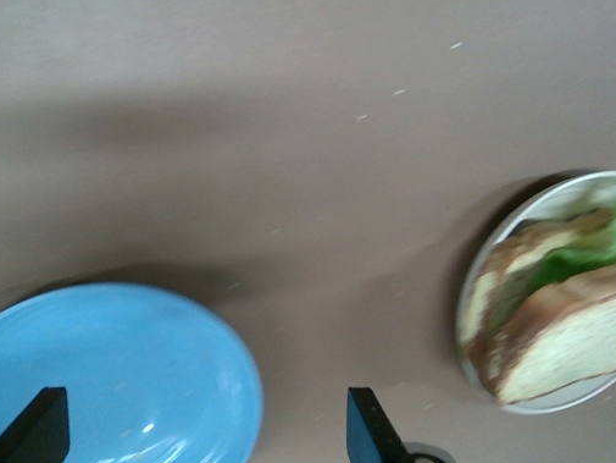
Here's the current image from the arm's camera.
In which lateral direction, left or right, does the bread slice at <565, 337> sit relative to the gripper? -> Pretty sure it's right.
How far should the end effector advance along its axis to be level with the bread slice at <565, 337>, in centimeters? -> 11.0 cm.
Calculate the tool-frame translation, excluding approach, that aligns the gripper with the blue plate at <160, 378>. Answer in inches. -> Move the gripper 1.6 in left and 2.2 in down.
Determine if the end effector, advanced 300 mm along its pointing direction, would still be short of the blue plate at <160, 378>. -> No
